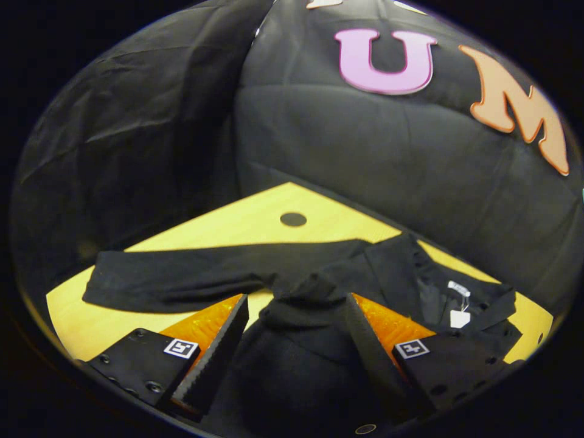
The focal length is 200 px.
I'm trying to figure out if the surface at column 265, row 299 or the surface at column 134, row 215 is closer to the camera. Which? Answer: The surface at column 265, row 299 is the nearer one.
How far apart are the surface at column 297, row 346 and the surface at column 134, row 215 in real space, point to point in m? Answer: Around 0.906 metres.
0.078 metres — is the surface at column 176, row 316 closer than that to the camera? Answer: no
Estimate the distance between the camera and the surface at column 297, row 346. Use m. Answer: Around 0.157 metres.
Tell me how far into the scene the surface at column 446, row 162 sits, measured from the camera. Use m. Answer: About 0.380 metres from the camera.
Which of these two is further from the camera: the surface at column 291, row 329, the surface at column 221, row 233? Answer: The surface at column 221, row 233 lies farther out.
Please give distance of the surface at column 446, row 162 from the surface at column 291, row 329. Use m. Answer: Best guess: 0.533 metres.
